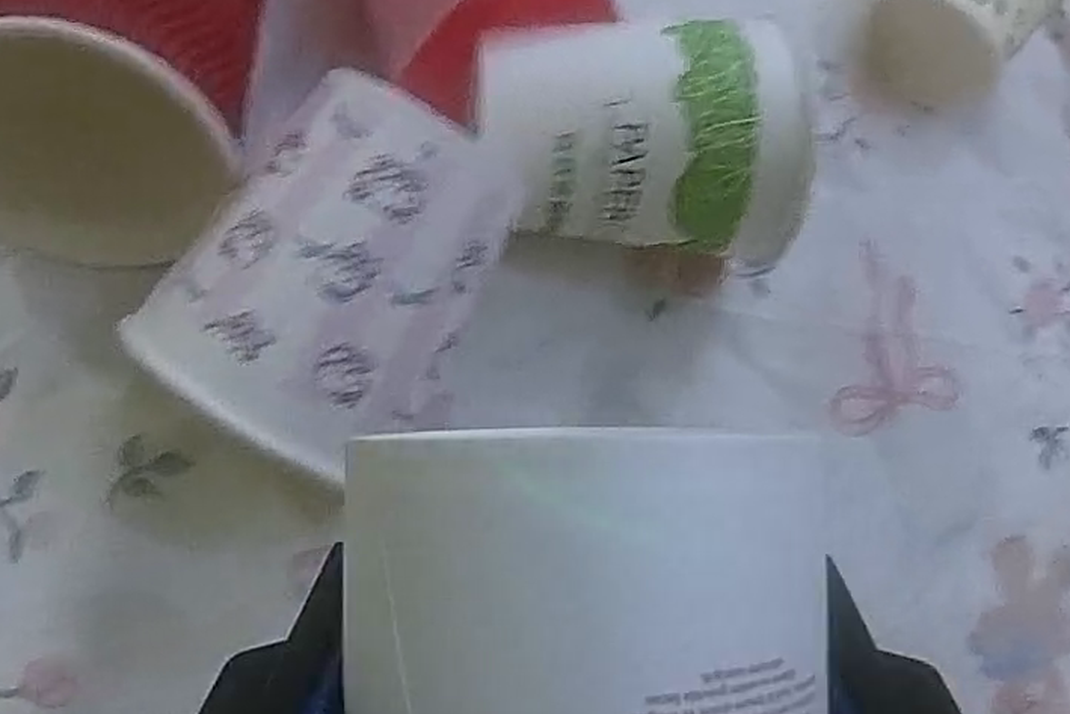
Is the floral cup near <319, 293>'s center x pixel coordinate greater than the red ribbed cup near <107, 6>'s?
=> yes
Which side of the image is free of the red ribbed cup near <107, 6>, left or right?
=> right
